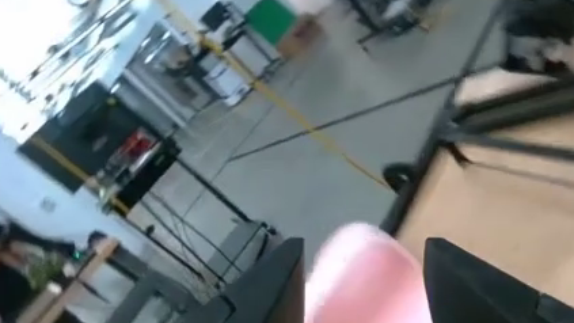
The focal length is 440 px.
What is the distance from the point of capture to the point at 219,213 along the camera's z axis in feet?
12.749

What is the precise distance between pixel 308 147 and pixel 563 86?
10.656 ft

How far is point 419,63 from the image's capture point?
332.5 cm

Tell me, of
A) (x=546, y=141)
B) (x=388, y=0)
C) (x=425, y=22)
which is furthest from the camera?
(x=388, y=0)

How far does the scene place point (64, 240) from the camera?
270.2cm

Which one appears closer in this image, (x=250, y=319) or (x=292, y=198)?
(x=250, y=319)

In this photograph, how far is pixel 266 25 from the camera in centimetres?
617.6

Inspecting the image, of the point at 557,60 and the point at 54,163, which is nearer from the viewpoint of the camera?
the point at 557,60

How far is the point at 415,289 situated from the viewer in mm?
291

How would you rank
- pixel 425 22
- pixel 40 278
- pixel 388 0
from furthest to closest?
pixel 388 0
pixel 425 22
pixel 40 278

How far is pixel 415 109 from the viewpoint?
112.51 inches

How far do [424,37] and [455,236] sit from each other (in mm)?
3424

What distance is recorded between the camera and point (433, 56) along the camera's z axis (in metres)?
3.216

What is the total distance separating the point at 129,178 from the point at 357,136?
157.9 centimetres

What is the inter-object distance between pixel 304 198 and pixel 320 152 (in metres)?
0.564

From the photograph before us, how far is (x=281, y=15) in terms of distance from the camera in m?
6.159

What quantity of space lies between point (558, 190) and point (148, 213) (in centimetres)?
280.5

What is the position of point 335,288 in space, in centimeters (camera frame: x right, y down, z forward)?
(3.5, 8.9, 30.3)

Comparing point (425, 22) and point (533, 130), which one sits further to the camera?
point (425, 22)

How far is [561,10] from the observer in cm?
32.4

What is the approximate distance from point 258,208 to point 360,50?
215.3 cm

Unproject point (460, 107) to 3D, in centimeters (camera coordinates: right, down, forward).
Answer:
(29.6, -9.1, 72.8)

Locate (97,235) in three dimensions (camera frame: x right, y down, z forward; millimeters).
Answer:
(-1169, 462, 2808)
